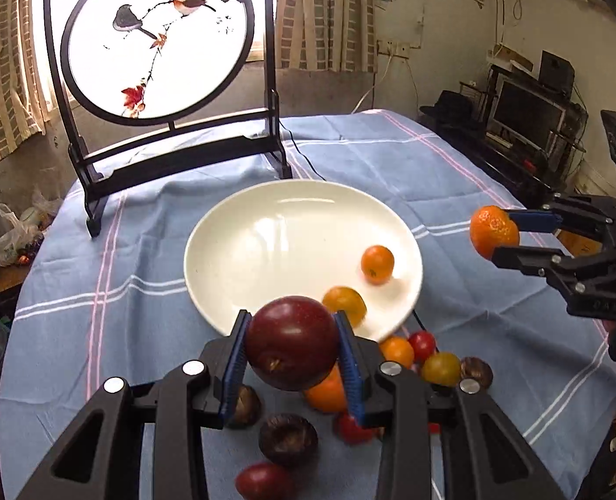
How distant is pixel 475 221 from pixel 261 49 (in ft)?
3.52

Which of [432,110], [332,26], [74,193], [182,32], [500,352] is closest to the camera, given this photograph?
[500,352]

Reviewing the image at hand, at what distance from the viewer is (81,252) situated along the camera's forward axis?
0.966 feet

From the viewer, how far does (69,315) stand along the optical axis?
221 mm

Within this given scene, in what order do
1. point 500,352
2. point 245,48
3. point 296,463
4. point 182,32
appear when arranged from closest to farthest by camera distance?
1. point 296,463
2. point 500,352
3. point 182,32
4. point 245,48

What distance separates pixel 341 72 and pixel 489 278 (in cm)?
108.1

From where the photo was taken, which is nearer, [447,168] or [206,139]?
[447,168]

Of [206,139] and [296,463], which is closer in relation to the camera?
[296,463]

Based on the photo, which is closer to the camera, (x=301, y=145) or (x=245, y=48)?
(x=245, y=48)

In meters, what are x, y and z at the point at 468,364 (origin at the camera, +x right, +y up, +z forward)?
(0.152, -0.107, 0.203)

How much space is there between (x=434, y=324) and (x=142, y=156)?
623 millimetres

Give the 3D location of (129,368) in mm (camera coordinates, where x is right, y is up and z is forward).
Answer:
(-158, -107, 184)

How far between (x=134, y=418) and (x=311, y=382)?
0.07 m

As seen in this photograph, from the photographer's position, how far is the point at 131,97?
0.940 feet

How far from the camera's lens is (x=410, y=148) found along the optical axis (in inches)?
21.75

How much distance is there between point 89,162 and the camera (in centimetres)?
31.3

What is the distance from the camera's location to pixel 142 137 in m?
0.34

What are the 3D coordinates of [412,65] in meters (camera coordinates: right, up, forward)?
(0.546, 0.931, 1.048)

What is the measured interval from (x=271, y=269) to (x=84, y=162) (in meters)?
0.36

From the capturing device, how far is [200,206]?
0.38 m

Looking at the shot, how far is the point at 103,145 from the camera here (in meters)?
0.84

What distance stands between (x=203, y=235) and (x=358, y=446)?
0.883 feet

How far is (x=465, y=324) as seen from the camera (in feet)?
0.82
